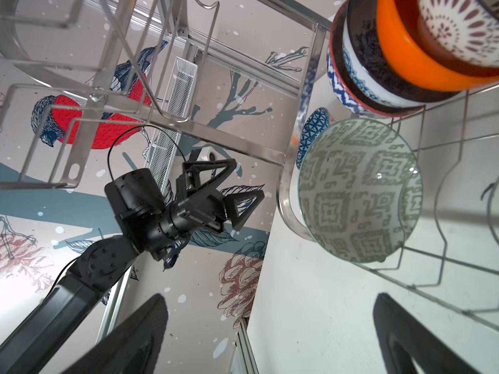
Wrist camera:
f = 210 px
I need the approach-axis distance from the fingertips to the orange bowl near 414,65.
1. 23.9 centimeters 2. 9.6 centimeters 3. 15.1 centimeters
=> 2. 9.6 centimeters
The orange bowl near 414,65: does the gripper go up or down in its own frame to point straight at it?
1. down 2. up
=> 2. up
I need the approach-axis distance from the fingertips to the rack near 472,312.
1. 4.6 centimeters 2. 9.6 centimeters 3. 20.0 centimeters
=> 1. 4.6 centimeters
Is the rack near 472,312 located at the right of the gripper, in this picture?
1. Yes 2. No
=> 1. Yes
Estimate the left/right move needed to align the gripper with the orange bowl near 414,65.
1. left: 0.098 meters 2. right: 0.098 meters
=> 2. right: 0.098 meters
